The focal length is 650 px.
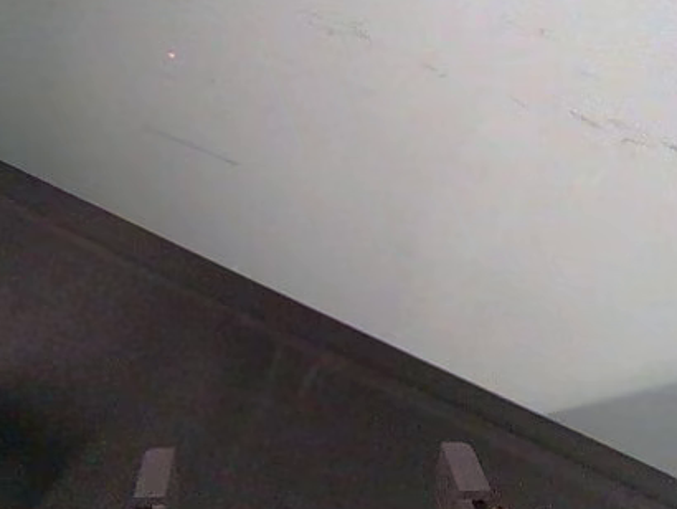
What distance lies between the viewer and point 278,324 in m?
0.404

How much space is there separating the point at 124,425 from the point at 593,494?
10.22 inches

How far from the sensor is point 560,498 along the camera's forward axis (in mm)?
369

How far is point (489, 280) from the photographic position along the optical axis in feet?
2.356

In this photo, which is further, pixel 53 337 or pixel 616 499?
pixel 616 499

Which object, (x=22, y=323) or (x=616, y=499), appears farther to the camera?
(x=616, y=499)

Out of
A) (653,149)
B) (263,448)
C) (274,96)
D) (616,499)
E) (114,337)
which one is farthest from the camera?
(274,96)

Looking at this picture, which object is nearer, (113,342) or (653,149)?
(113,342)

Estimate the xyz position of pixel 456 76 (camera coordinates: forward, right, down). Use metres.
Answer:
(0.644, 0.114, -0.174)

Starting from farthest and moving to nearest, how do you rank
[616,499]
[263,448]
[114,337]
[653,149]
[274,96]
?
[274,96]
[653,149]
[616,499]
[114,337]
[263,448]

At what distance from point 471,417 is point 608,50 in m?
0.390

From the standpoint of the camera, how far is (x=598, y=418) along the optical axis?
2.479 ft

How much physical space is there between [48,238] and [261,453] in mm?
193

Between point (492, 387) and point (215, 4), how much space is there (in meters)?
0.522

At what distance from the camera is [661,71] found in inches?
24.02

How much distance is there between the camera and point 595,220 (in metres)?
0.672

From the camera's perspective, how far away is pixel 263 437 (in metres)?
0.325

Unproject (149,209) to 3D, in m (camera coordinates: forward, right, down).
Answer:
(0.768, -0.229, -0.055)

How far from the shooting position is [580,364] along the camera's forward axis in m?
0.735

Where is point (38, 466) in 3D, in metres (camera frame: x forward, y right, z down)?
(0.259, -0.124, 0.088)

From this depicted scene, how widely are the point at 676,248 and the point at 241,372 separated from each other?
1.621 feet

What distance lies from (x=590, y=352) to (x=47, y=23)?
705 mm

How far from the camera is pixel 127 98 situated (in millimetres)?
719
